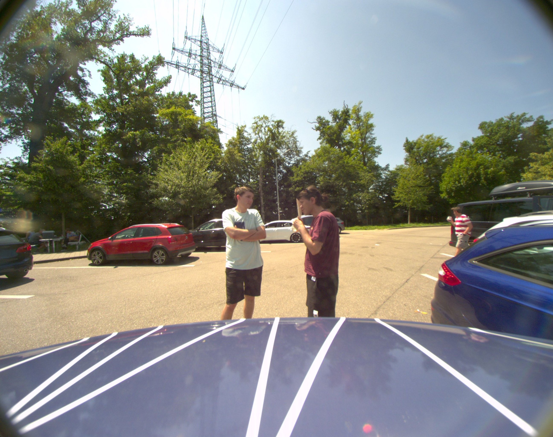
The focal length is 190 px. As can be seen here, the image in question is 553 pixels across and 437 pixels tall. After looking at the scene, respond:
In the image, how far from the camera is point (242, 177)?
24953mm

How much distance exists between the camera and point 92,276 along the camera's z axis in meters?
6.27

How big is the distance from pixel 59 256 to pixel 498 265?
14671 millimetres

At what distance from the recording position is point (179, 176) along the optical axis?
54.3ft

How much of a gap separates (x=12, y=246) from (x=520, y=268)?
9.84 metres

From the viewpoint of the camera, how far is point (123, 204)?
18870 millimetres

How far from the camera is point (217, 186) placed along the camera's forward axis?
23591 mm

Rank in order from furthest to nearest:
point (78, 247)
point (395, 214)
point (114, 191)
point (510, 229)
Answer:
1. point (395, 214)
2. point (114, 191)
3. point (78, 247)
4. point (510, 229)

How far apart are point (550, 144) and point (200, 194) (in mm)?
26226

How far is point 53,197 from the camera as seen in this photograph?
1113cm

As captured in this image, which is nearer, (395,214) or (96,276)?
(96,276)

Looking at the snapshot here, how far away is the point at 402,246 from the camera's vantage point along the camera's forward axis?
995cm

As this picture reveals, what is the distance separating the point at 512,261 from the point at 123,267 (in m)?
9.80

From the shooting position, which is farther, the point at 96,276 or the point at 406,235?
the point at 406,235

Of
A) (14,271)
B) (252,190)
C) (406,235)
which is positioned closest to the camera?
(14,271)

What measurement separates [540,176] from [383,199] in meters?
22.3

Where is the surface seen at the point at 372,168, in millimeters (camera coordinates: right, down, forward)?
(16584, -9039, 33879)

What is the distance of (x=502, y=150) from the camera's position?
45.9 m

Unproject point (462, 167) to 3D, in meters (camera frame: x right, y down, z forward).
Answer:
(23.63, -6.79, 24.84)

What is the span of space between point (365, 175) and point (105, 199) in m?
29.1

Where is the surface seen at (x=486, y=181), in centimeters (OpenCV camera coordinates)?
(2505, -475, 2324)

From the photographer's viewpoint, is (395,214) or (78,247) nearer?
(78,247)

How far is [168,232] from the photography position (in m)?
7.16
